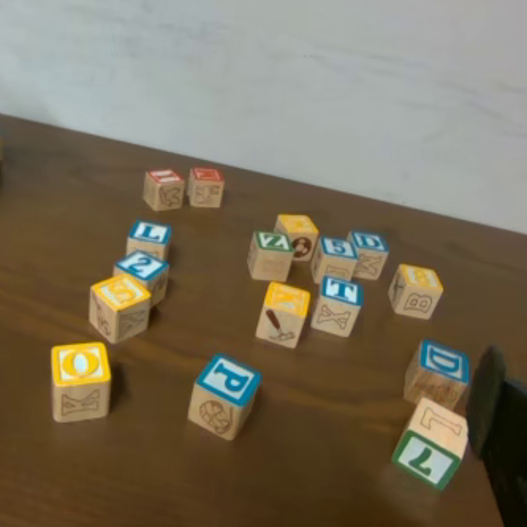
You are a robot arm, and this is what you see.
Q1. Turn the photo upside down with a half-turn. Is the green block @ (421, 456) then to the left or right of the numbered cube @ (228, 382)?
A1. Left.

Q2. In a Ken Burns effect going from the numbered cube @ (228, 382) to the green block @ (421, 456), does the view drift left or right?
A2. Right.

